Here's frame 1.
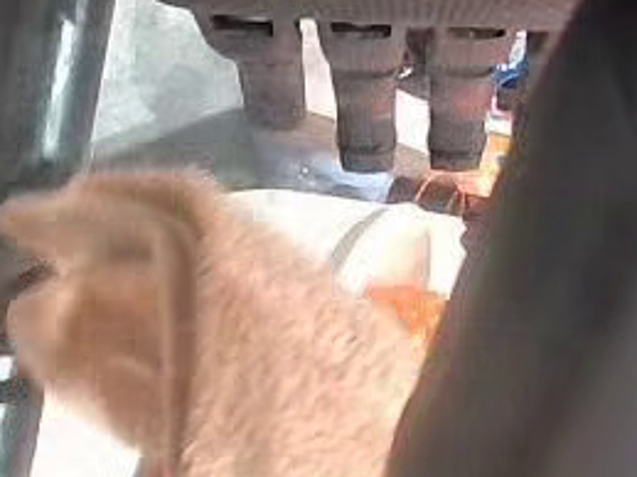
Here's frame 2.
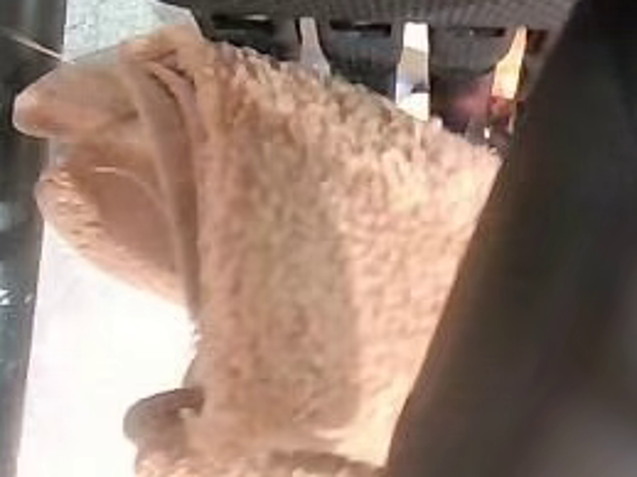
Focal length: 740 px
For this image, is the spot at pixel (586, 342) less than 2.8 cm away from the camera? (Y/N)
N

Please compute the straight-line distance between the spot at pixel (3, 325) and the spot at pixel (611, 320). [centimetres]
28.4

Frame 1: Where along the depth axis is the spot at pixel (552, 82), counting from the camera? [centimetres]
6.9

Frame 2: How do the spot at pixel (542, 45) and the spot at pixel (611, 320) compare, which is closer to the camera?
spot at pixel (611, 320)

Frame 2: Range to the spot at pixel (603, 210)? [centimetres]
6.6

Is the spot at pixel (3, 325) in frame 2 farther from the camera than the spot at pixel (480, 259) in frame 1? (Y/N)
Y

